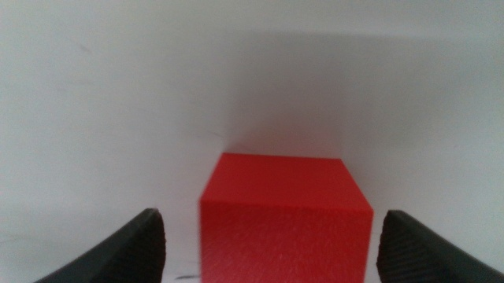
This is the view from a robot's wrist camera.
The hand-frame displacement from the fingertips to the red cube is 0 cm right, 2 cm up and 1 cm back.
